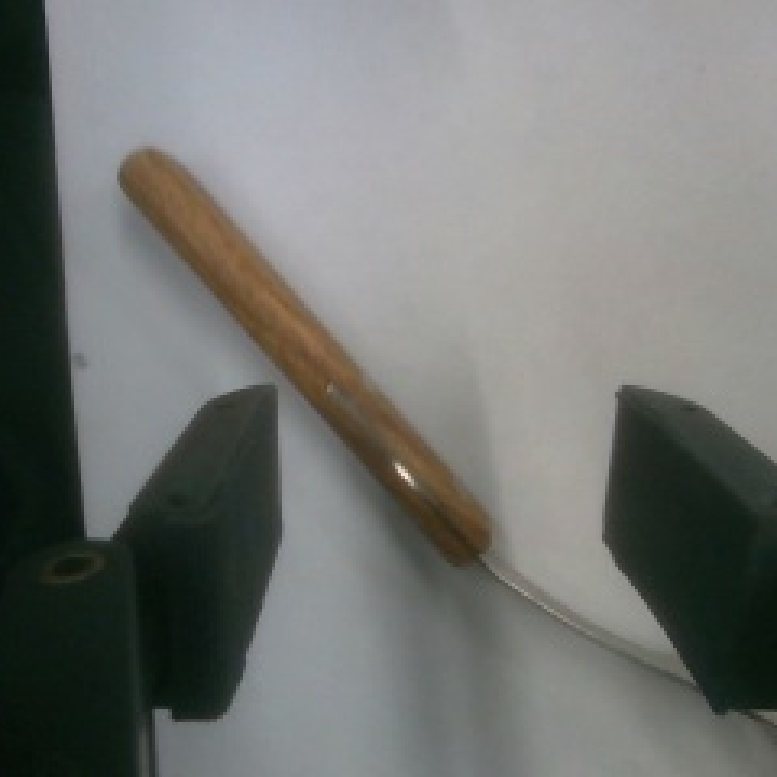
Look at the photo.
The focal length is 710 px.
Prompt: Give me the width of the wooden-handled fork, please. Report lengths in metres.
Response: 0.011

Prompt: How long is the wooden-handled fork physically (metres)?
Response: 0.101

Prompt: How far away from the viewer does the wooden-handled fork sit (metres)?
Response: 0.135

